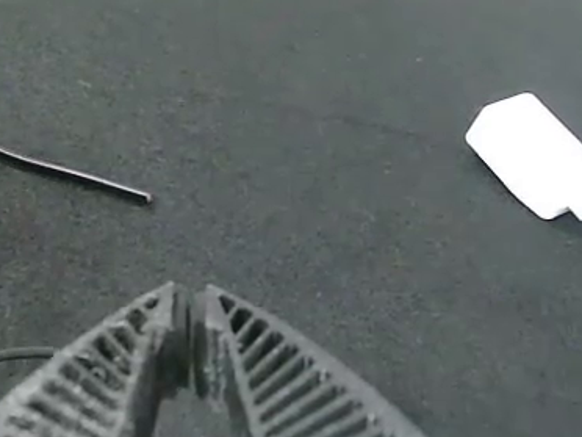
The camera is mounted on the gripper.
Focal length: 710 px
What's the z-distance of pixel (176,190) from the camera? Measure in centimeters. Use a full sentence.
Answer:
From the lens, pixel (176,190) is about 25.9 centimeters away.
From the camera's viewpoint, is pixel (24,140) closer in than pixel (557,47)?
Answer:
yes
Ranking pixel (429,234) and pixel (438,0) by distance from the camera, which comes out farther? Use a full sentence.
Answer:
Of pixel (429,234) and pixel (438,0), the more distant from the viewpoint is pixel (438,0).
